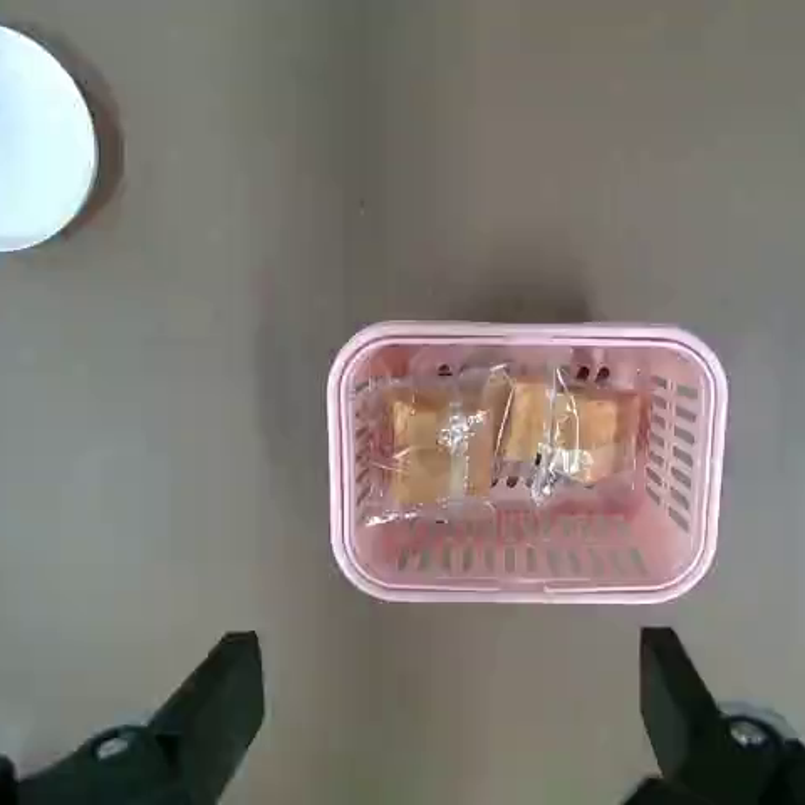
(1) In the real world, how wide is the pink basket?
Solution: ~26.7 centimeters
